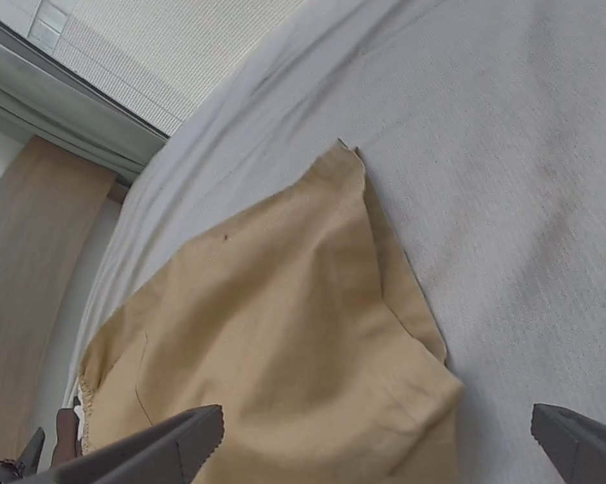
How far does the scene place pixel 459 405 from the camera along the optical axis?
12.0cm

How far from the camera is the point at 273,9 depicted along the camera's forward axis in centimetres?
97.4

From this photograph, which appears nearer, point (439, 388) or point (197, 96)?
point (439, 388)

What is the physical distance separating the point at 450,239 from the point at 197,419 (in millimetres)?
139

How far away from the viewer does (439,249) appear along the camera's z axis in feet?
0.535

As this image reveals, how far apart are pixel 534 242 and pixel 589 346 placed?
5.2cm

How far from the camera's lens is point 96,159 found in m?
1.252

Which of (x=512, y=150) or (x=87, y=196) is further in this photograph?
(x=87, y=196)

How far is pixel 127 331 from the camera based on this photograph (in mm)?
360

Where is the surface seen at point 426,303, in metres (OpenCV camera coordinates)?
(0.060, 0.030, 0.155)

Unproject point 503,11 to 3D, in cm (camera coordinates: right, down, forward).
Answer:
(15.4, -19.2, 20.5)

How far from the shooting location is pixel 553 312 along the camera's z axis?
10.6 cm

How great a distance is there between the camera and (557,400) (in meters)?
0.091

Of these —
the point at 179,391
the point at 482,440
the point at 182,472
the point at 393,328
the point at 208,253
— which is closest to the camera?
the point at 182,472

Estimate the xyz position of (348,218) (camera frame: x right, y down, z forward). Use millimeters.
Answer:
(24, -13, 179)

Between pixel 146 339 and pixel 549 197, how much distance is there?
0.336m

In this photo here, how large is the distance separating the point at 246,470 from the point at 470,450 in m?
0.094

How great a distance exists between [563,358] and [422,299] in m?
0.073

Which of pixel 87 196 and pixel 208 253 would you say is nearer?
pixel 208 253

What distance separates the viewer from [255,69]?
0.725 metres

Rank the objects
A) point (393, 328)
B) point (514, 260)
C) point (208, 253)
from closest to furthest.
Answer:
point (514, 260) → point (393, 328) → point (208, 253)

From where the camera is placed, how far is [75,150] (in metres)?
1.203

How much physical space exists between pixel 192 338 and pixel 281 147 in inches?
8.80
